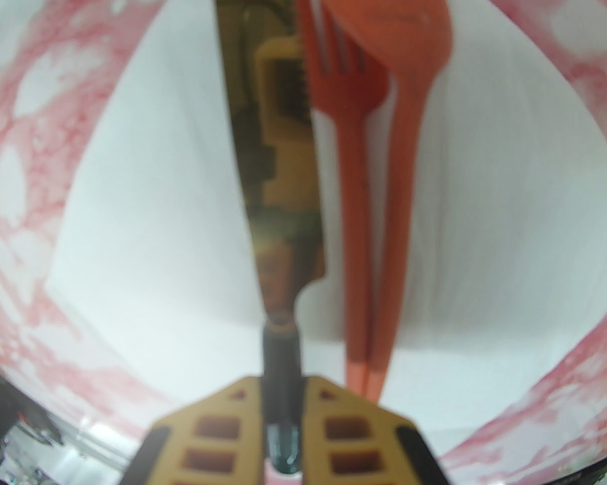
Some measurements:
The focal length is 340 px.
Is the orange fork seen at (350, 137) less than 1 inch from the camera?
no
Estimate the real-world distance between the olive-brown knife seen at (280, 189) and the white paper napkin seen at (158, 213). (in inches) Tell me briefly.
It comes to 2.3 inches.
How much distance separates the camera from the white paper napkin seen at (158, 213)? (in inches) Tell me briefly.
I'd say 4.1 inches.
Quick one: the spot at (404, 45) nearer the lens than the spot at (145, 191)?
yes
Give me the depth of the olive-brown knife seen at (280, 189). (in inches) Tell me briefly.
The depth is 2.5 inches.
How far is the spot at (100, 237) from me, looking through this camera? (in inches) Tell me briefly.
Roughly 4.4 inches.
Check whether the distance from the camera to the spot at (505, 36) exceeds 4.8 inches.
no
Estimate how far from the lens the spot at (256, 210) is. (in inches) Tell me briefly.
2.5 inches or so.
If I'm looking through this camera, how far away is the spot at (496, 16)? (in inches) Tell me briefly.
About 2.5 inches.
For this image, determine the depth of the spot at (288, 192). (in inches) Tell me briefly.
Estimated at 2.5 inches.
